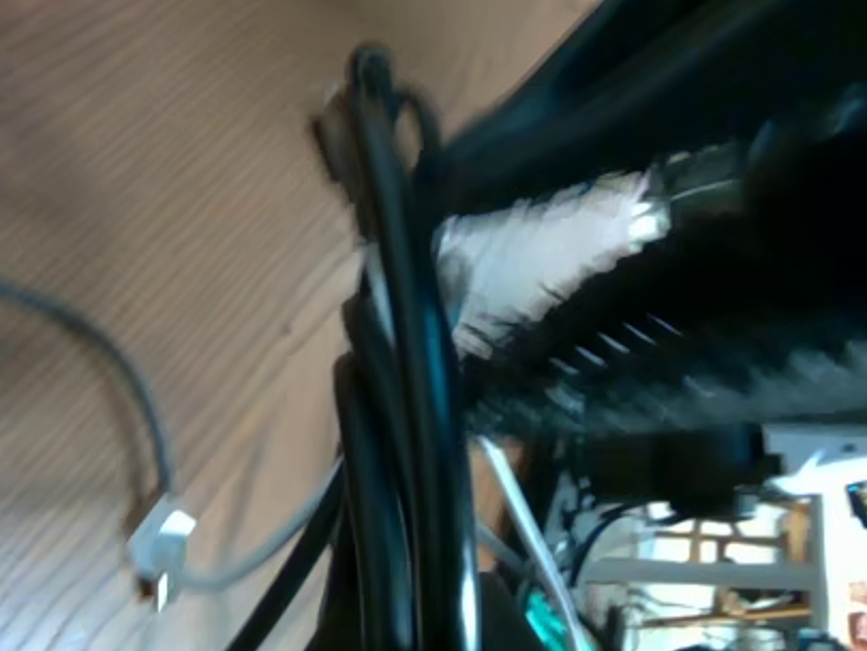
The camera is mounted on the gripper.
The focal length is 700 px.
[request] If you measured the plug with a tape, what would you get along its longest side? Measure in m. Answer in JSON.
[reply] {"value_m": 0.036}
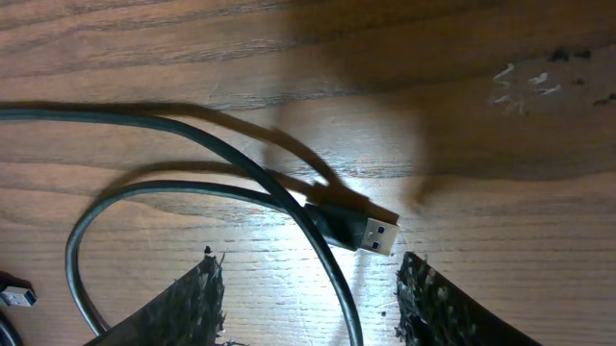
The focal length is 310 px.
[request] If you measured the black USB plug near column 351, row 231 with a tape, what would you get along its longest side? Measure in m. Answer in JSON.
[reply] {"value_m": 0.032}
